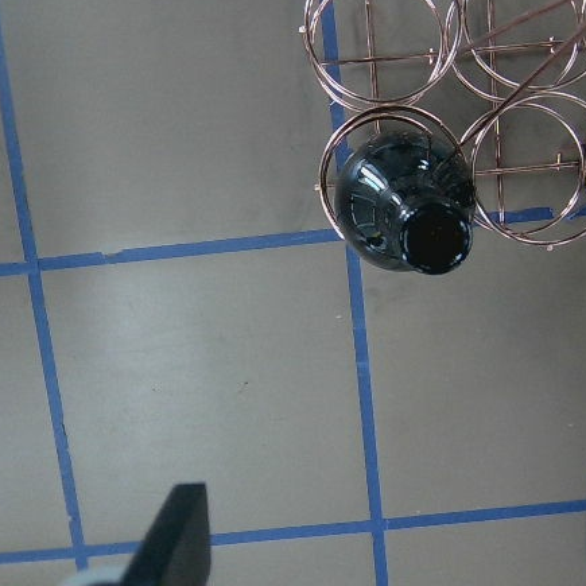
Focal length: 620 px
[request] In this image, is the basket at (520, 196) less than 21 cm from the tips of the fingers?
[reply] No
